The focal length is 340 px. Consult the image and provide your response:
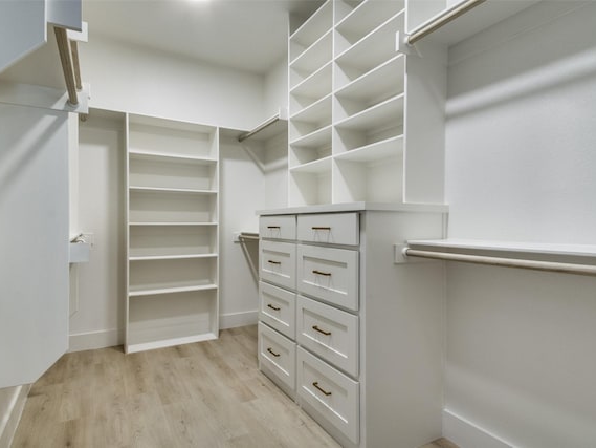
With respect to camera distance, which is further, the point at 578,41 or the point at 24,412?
the point at 24,412

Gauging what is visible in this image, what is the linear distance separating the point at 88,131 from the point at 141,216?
2.63ft

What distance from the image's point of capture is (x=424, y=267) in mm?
1594

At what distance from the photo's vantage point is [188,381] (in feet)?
7.21

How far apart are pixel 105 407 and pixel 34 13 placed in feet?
6.48

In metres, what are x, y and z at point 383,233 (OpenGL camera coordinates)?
(0.37, -0.04, -1.48)

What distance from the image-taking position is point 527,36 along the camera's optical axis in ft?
4.53

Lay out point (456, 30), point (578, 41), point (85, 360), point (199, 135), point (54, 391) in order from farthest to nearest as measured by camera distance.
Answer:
point (199, 135) > point (85, 360) > point (54, 391) > point (456, 30) > point (578, 41)

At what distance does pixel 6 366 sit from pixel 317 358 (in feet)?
4.11

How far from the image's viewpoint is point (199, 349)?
275 cm

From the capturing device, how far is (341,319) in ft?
5.08

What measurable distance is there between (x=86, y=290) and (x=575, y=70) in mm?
3292

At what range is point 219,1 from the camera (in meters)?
2.36

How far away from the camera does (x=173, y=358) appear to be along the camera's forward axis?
8.46 ft

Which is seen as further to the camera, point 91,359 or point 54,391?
point 91,359

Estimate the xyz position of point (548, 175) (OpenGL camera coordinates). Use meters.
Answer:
(0.95, 0.18, -1.31)

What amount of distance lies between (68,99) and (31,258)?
0.58m

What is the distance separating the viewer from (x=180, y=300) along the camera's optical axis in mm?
3040

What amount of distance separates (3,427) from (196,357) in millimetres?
1277

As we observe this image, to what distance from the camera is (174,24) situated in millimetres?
2622

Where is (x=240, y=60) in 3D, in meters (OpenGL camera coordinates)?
(-0.54, 1.53, -3.18)

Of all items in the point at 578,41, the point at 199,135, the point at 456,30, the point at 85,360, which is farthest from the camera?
the point at 199,135

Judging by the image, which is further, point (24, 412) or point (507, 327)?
point (24, 412)
